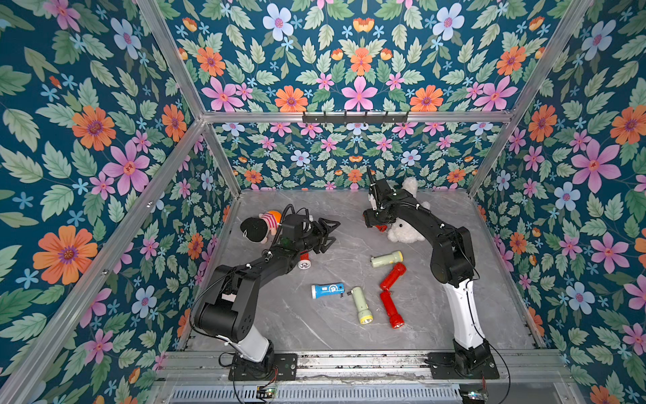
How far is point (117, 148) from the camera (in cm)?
62.5
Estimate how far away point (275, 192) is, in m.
1.24
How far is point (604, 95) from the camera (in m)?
0.64
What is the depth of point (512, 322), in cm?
84.1
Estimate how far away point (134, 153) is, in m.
0.67
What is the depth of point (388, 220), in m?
0.93
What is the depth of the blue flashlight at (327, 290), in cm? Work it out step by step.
Opposite edges: (310, 290), (344, 290)
Actual size ≈ 12.0 cm
Apparent size = 344 − 310 = 34 px
Focal length ≈ 250 px
Distance = focal length × actual size / apparent size = 250 × 12.0 / 34 = 88.2 cm
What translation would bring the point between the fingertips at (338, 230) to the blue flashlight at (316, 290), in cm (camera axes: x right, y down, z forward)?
-7.6, 20.9, -2.7
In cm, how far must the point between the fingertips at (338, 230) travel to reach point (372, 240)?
21.4
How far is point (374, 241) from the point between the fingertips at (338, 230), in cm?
22.4
